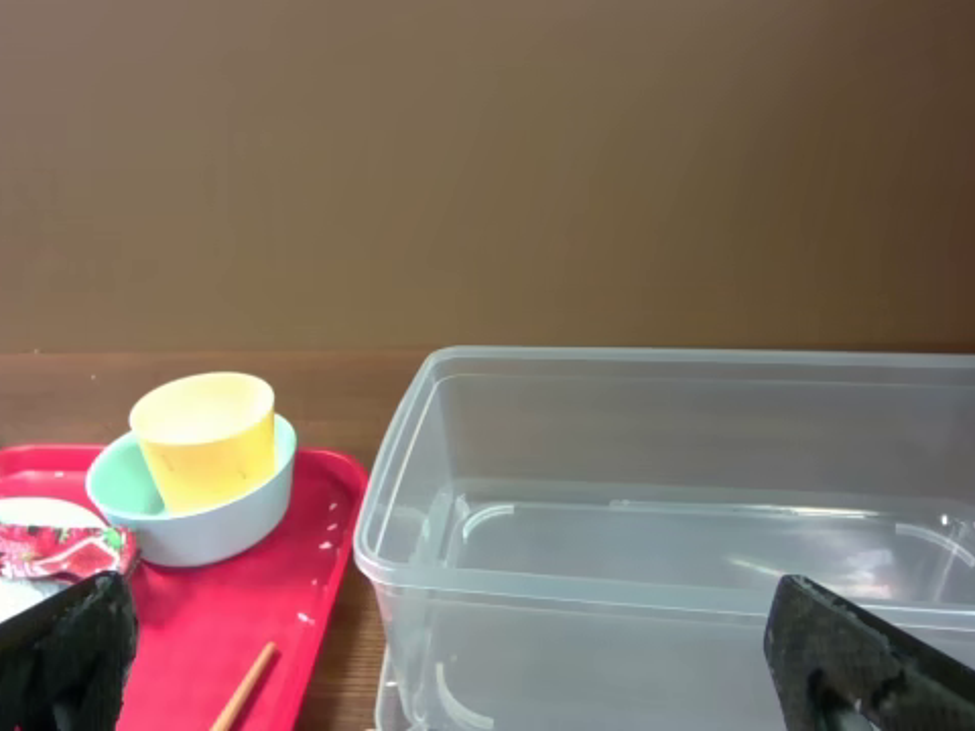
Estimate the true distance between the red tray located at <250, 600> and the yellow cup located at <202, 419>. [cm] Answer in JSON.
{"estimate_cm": 9.9}

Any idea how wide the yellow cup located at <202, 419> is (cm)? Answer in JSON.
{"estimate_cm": 7.1}

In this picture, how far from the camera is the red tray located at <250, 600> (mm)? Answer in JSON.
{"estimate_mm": 344}

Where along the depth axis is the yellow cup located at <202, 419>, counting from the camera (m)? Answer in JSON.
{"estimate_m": 0.358}

